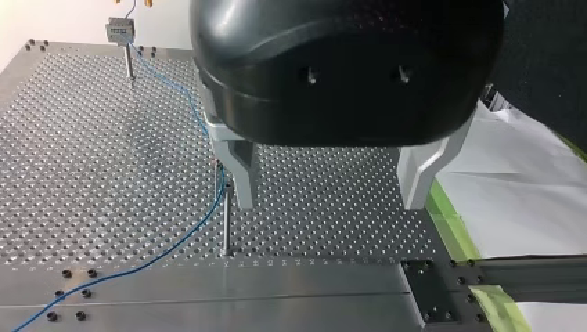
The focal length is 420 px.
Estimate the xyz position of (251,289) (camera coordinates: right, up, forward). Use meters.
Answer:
(-0.061, -0.144, 0.548)

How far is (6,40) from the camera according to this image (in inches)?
45.07

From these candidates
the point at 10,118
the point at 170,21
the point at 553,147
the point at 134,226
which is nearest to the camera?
the point at 134,226

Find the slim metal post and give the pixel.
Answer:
(224, 222)

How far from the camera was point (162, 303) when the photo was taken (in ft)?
1.70

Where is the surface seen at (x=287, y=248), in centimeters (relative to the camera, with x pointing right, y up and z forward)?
(-1.6, -10.0, 60.8)

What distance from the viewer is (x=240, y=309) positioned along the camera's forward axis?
52.5 cm

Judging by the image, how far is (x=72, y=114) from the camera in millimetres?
787

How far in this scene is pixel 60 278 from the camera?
20.69 inches

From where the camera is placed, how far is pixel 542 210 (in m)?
0.75

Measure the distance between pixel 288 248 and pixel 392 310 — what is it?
16.5 cm

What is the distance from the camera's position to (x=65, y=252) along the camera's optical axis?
556mm

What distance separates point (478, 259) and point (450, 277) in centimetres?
6.8

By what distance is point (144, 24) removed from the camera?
3.947 ft

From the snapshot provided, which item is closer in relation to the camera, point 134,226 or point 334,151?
point 134,226

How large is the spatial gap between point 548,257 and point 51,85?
3.159 feet

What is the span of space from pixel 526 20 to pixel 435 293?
74.0cm

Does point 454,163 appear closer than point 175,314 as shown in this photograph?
No
